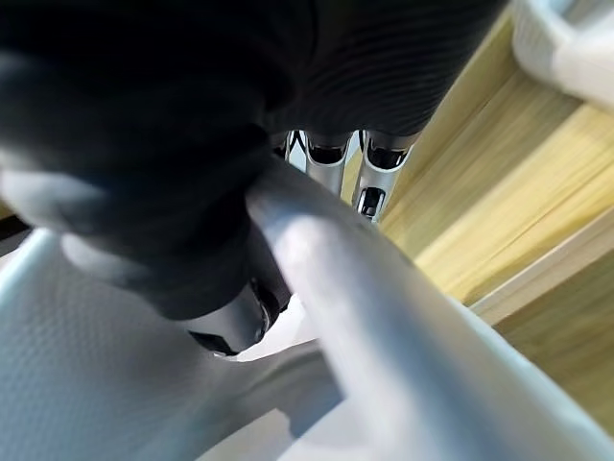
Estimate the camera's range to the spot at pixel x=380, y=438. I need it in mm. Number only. 50
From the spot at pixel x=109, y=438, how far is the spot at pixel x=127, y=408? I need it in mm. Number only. 9
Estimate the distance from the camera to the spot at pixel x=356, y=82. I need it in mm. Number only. 61
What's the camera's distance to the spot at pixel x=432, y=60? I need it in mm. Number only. 60
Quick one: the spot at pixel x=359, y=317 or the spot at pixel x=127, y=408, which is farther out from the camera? spot at pixel x=127, y=408
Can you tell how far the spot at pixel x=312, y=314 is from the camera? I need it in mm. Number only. 63
